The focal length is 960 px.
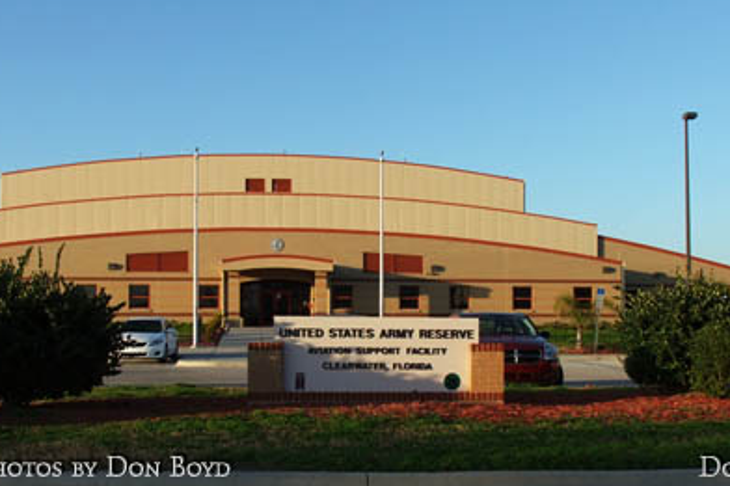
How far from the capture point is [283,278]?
52193 millimetres

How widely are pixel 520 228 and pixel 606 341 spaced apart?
18.0m

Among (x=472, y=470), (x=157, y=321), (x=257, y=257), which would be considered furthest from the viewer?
(x=257, y=257)

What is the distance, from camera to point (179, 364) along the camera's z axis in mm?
27229

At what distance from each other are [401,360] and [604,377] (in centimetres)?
1087

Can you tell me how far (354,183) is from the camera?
212 feet

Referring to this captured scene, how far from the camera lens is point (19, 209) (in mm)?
56114

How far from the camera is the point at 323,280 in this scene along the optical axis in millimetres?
51380

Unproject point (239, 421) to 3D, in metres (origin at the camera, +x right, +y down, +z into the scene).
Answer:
(-1.55, 2.21, 11.71)

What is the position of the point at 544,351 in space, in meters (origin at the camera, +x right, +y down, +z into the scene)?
(3.34, 2.01, 17.91)

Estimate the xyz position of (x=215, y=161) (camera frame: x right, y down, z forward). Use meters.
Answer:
(-9.98, -5.44, 63.59)

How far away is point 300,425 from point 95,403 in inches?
171

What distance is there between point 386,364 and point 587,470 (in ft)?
18.6

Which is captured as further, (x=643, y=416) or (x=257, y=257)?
(x=257, y=257)

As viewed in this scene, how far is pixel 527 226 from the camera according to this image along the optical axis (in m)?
58.8

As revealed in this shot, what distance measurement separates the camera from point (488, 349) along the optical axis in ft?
46.6

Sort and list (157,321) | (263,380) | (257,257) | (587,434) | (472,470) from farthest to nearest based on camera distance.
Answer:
(257,257), (157,321), (263,380), (587,434), (472,470)

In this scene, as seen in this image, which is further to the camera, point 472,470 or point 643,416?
point 643,416

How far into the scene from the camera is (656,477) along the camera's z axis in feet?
28.9

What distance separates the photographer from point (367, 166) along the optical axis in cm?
6478

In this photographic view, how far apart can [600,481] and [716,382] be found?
6343 mm

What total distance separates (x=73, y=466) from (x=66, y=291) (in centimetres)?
484

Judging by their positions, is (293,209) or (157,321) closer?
(157,321)
